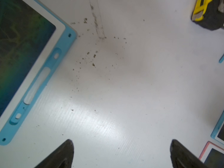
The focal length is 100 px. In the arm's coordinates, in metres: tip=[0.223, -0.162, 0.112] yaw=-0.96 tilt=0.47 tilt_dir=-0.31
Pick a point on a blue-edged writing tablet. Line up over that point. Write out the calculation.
Blue-edged writing tablet: pixel (10, 61)
Where the gripper would land: (101, 107)
Gap right in the image ≈ -0.118 m
Gap up in the image ≈ 0.076 m
Image right, in the arm's axes = (cos(yaw), sin(yaw)) = (cos(-0.96), sin(-0.96)) = (0.574, -0.819)
Image up, in the arm's axes = (-sin(yaw), cos(yaw)) = (0.819, 0.574)
Move = gap right × image right + gap up × image up = -0.118 × (0.574, -0.819) + 0.076 × (0.819, 0.574) = (-0.005, 0.140) m
Goal = tip + move = (0.223, -0.162) + (-0.005, 0.140) = (0.218, -0.022) m
Distance to move = √((-0.005)² + 0.140²) = 0.140 m
Lined up before the move (within 0.02 m)? 0.140 ≥ 0.02, so no
